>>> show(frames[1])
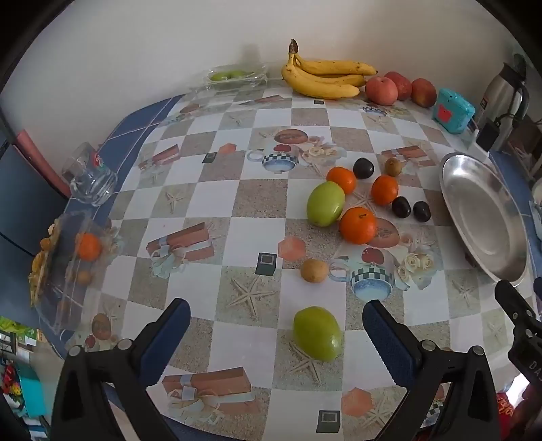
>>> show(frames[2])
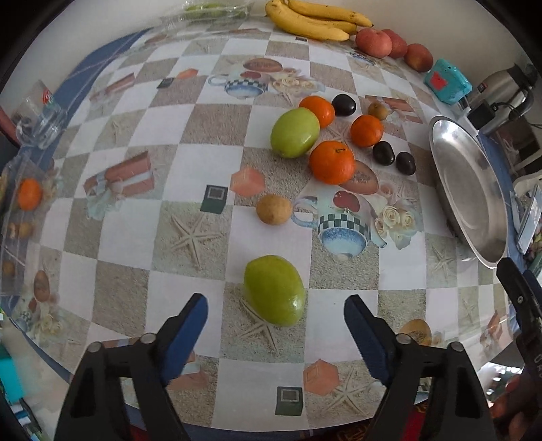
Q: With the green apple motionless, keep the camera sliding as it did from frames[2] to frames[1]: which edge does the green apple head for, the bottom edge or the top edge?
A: the top edge
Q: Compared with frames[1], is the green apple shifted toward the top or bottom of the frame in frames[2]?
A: bottom
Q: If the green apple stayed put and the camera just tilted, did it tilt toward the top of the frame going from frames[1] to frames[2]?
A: yes
